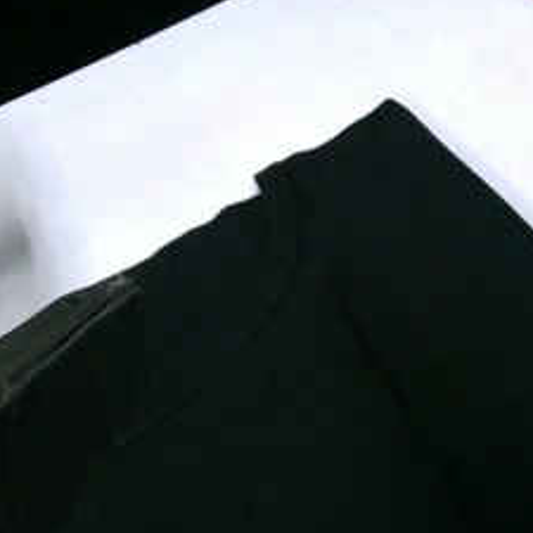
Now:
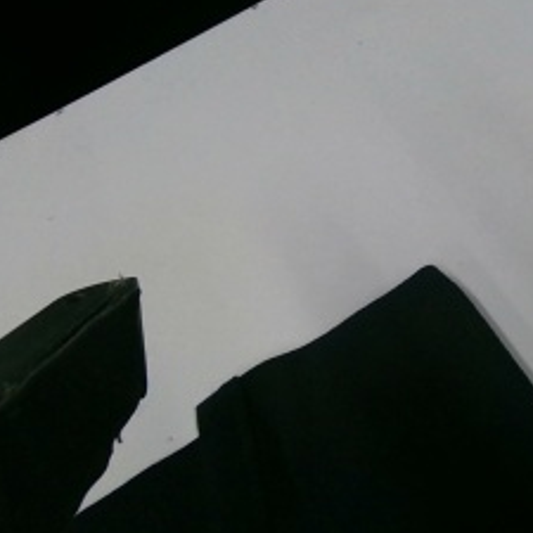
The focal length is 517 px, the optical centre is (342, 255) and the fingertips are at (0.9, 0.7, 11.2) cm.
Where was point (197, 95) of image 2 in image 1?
[238, 30]
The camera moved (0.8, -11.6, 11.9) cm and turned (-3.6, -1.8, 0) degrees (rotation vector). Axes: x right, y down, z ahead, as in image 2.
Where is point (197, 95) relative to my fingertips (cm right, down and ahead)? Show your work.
Match in image 1: (238, 30)
Lens distortion: small
Corrected for the turn = (238, 30) rotated by (3.6, 1.8, 0) degrees = (252, -8)
Shift in y = -8 - 95 = -103 px
Pixels from centre = -8 - 255 = -263 px
Depth = (focal length * move down - pixels from centre * move ahead) / shift = (517 * (-11.6) - (-263) * 11.9) / (-103) = (-5997.2 - (-3129.7)) / (-103) = -2867.5 / (-103) = 27.8 cm
Right of the camera = (x - centre x) * depth / focal length = (197 - 342) * 27.8 / 517 = -7.8 cm
Down from the camera = (y - centre y) * depth / focal length = (95 - 255) * 27.8 / 517 = -8.6 cm
From the fingertips = (right, down, depth) - fingertips = (-7.8, -8.6, 27.8) - (0.9, 0.7, 11.2) = (-8.7, -9.3, 16.6) cm
Between the fingers? no
